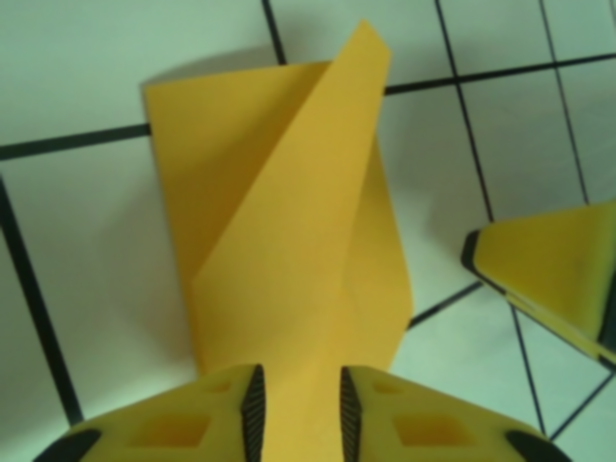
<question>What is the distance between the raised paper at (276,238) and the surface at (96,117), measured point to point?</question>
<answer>approx. 6.5 centimetres</answer>
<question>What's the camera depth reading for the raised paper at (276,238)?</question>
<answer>approx. 13.1 centimetres</answer>
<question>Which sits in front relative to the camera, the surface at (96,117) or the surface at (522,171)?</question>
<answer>the surface at (96,117)</answer>
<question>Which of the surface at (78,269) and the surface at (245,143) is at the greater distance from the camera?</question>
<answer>the surface at (245,143)</answer>
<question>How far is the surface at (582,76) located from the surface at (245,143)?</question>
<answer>approx. 25.6 centimetres</answer>
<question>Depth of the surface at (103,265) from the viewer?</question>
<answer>approx. 12.3 centimetres</answer>
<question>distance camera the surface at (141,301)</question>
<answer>approx. 12.8 centimetres</answer>
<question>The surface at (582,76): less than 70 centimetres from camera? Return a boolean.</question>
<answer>true</answer>
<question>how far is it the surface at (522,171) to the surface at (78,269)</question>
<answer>approx. 22.6 centimetres</answer>
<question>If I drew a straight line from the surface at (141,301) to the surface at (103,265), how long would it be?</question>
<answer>approx. 1.6 centimetres</answer>
